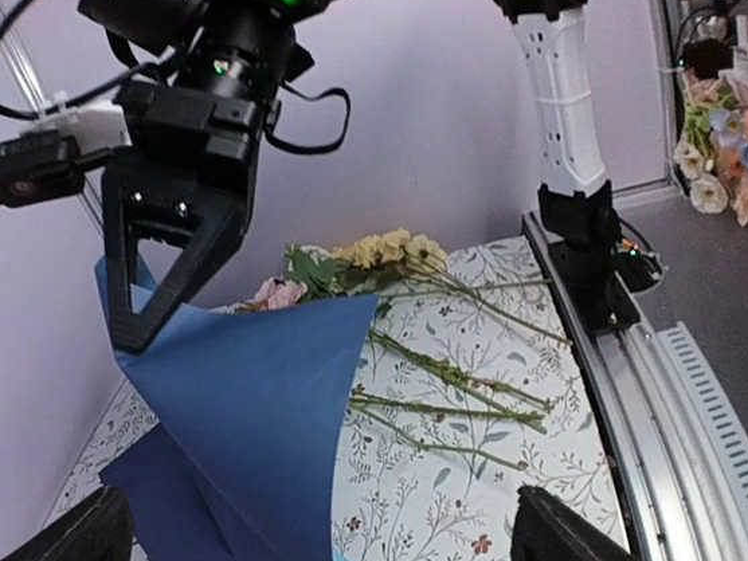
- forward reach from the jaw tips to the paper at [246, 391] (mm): 54
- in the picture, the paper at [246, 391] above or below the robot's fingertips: above
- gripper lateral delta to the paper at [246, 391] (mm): left: 24
